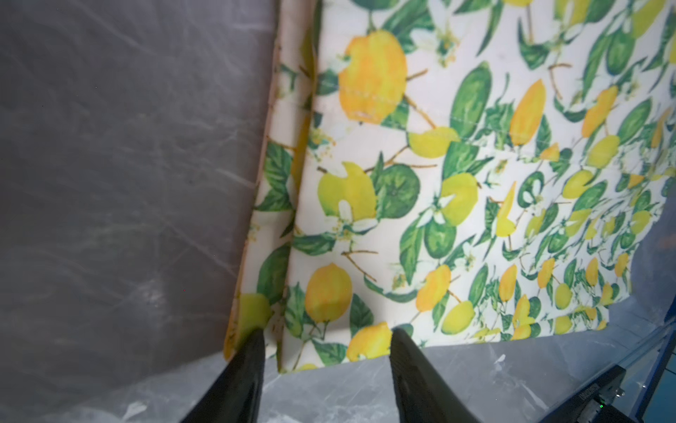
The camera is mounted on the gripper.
Of pixel (223, 308) and pixel (77, 155), which lies nearer to the camera? Reply in plain English. Pixel (77, 155) sits closer.
I need to know if pixel (67, 91) is closer than 50 millimetres to the camera. no
what depth is pixel (170, 318) at
In mm, please. Reply in plain English. Roughly 86 millimetres.
Let me know the depth of pixel (423, 74). In mm, please. Reply in plain English. Approximately 79 millimetres.
How far apart, point to point, are pixel (225, 136) and pixel (423, 74)? In mm, please. Reply in plain English. Just about 69 millimetres.
Depth of pixel (225, 136) from the viewer? In mm, please. Reply in plain English. Roughly 79 millimetres from the viewpoint.
